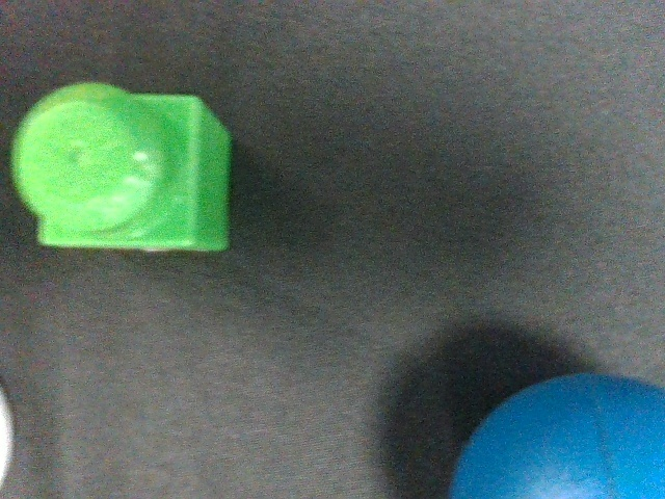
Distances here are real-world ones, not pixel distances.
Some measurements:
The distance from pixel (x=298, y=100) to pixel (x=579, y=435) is 104 mm.
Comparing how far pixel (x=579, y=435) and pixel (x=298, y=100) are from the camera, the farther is pixel (x=298, y=100).
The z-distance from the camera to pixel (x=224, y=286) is 166 mm.
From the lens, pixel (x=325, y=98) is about 166 mm away.
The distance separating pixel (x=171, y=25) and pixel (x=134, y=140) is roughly 69 mm.
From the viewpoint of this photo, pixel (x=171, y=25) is 168 mm away.
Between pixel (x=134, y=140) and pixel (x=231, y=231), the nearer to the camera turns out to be pixel (x=134, y=140).
